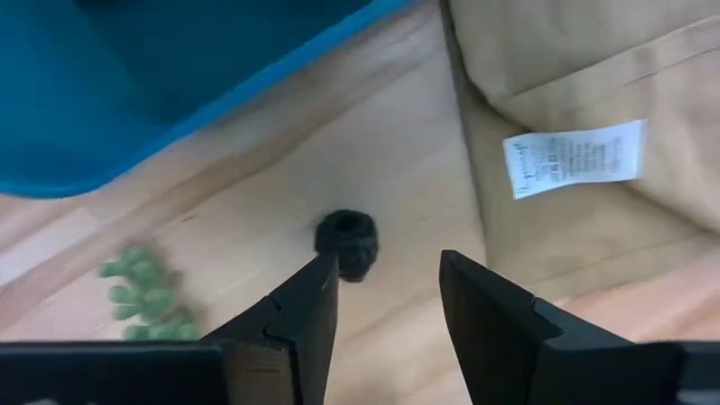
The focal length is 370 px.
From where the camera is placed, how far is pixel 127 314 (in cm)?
13.5

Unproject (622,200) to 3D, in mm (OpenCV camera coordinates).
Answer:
(110, -2, 153)

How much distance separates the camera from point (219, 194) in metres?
0.130

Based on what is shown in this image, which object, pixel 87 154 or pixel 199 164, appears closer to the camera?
pixel 87 154

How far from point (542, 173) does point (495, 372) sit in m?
0.095

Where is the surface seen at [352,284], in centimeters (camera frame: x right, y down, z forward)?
(-0.4, 3.2, 14.7)

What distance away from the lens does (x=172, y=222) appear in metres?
0.130

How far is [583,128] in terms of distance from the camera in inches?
5.38

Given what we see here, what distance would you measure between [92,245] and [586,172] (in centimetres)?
18.5

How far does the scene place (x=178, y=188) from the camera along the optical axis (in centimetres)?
12.7

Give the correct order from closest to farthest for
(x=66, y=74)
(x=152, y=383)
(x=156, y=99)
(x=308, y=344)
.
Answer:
(x=152, y=383), (x=308, y=344), (x=66, y=74), (x=156, y=99)

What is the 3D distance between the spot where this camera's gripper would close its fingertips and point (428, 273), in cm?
4.6

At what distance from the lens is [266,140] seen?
0.420ft

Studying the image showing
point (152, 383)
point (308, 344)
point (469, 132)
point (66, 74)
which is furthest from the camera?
point (469, 132)

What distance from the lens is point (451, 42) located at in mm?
129

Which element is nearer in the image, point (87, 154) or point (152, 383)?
point (152, 383)

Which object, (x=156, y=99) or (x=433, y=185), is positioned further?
(x=433, y=185)

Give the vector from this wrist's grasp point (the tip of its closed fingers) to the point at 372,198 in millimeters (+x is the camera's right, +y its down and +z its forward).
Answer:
(-6, -22, 30)

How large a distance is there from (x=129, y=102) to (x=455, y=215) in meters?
0.119

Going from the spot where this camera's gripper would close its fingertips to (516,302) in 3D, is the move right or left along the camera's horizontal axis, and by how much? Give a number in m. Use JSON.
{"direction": "right", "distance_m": 0.021}

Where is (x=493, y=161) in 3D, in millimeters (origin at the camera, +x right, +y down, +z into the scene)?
(51, -17, 142)

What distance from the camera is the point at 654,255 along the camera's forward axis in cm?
16.5

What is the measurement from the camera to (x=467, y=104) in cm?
13.5

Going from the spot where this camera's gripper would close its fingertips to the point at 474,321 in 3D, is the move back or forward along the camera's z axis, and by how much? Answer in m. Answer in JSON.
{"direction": "back", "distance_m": 0.028}

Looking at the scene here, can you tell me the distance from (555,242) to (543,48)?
7.8 cm

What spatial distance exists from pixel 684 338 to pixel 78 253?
0.930 ft

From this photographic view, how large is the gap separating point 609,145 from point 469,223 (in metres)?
0.057
